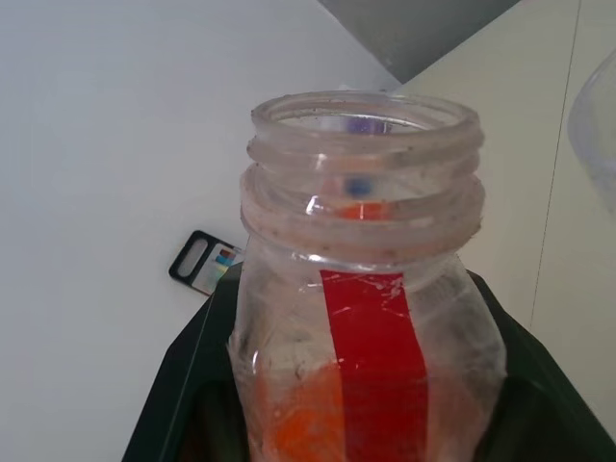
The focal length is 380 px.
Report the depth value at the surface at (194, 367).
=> About 2.4 in.
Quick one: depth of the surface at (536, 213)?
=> About 12.2 in.
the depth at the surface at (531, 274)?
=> About 11.1 in.
